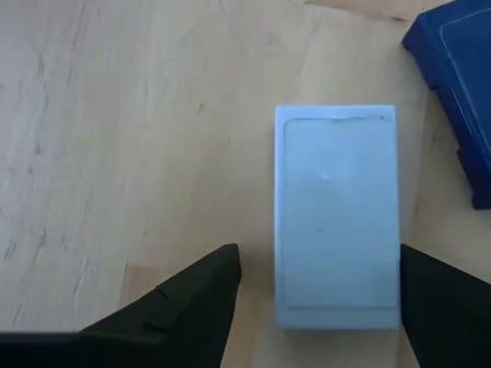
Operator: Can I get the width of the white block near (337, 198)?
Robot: 3 cm
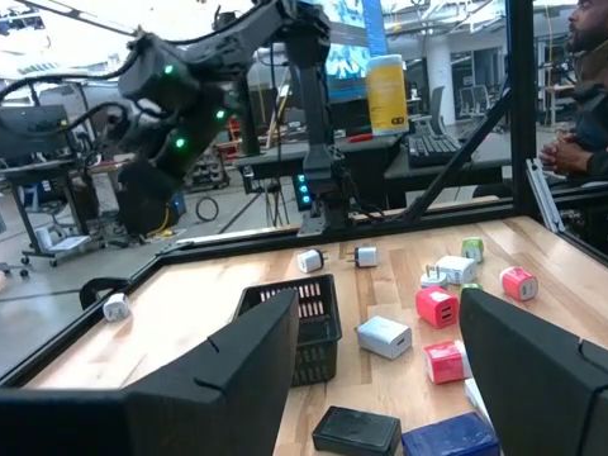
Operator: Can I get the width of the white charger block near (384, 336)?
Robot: 4 cm
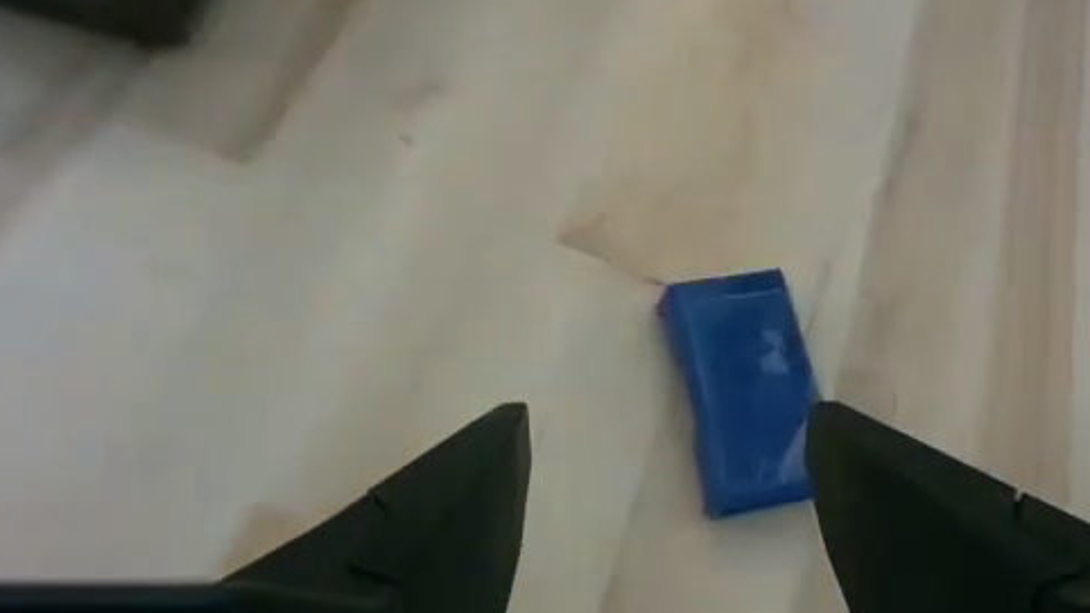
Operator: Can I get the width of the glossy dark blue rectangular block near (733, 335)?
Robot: 3 cm
